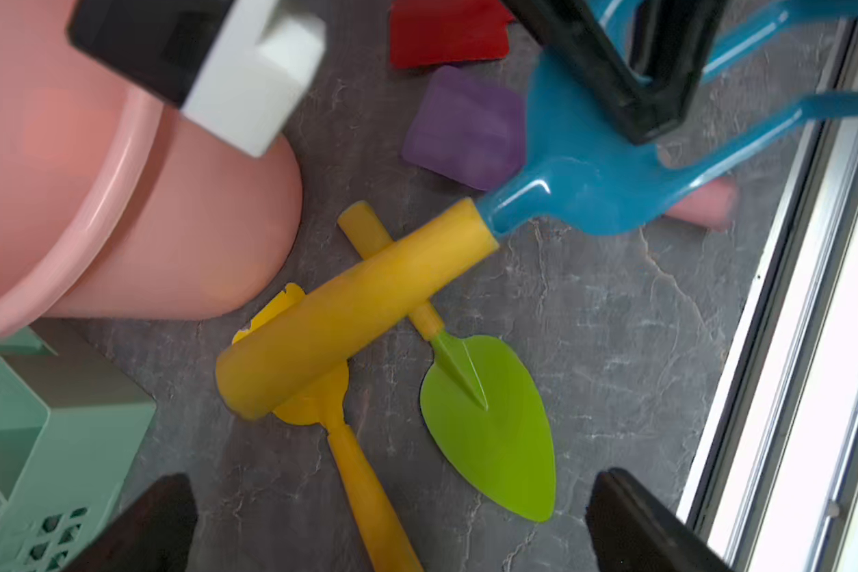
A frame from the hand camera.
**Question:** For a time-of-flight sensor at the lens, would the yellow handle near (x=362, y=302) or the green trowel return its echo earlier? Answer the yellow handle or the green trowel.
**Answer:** The yellow handle

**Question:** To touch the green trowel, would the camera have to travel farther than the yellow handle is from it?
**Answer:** Yes

